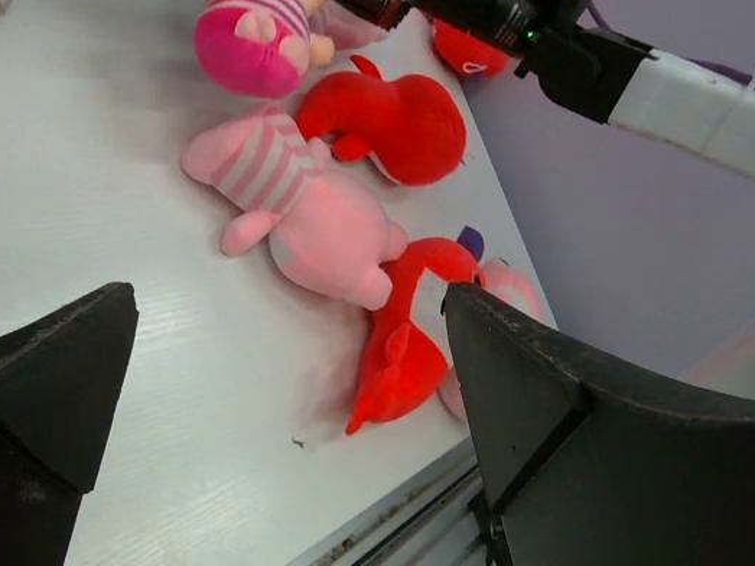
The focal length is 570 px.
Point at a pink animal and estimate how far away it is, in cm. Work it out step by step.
Position in the image: (331, 234)
Edges: (211, 130), (376, 308)
Apparent size = sqrt((376 - 211)^2 + (308 - 130)^2) = 243 px
Actual size ≈ 19.4 cm
Depth = focal length * actual size / apparent size = 570 * 19.4 / 243 = 45.5 cm
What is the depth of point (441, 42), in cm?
84.3
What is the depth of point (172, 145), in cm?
45.2
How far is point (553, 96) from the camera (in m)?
0.43
